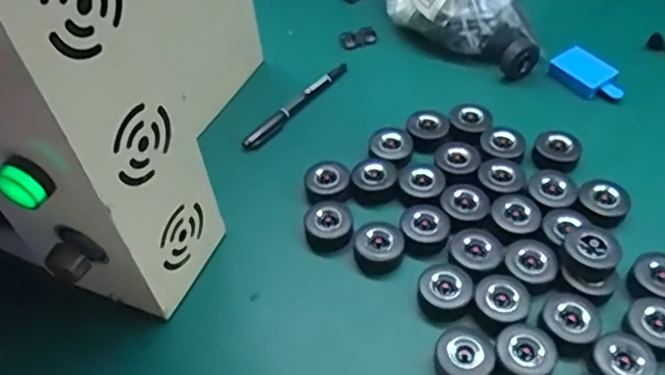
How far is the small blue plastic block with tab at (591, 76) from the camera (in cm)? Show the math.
Edge pixels: (555, 56), (622, 98)
Physical size across the view ~ 7.5 cm
Size in the image = sqrt((622 - 555)**2 + (98 - 56)**2) = 79 px
Focal length ~ 580 px
Depth = focal length * physical size / size in the image = 580 * 7.5 / 79 = 55.1 cm
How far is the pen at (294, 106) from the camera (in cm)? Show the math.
Edge pixels: (244, 149), (345, 63)
Physical size across the view ~ 12.6 cm
Size in the image = sqrt((345 - 244)**2 + (149 - 63)**2) = 133 px
Depth = focal length * physical size / size in the image = 580 * 12.6 / 133 = 54.9 cm
